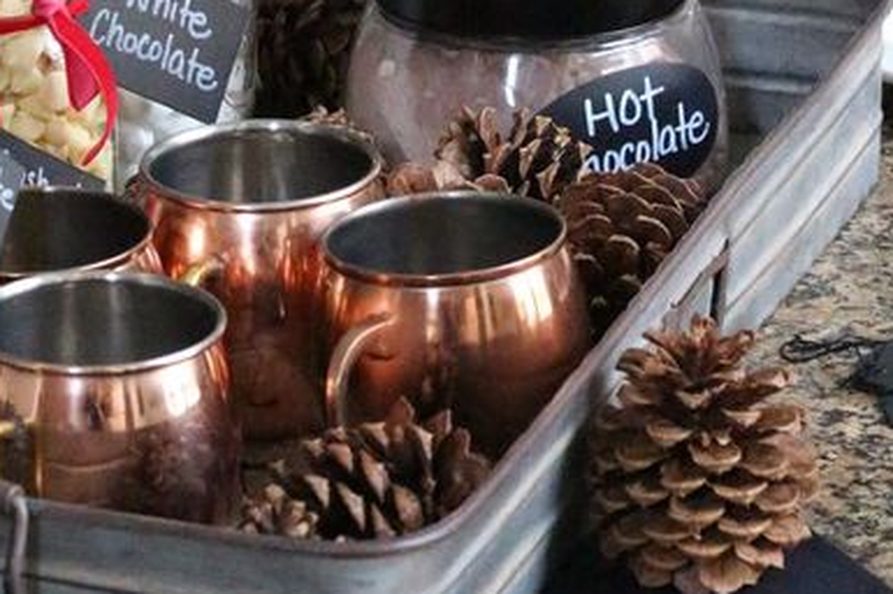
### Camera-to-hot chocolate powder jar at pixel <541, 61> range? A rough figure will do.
Depth: 1.5 m.

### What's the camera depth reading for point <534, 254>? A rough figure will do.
Looks like 1.4 m.

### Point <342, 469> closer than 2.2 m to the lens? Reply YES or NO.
YES

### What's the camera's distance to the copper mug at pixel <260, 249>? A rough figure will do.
Looks like 1.5 m.

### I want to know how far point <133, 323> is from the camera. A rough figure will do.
Estimated at 1.4 m.

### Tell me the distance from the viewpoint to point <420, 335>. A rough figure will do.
Estimated at 1.4 m.

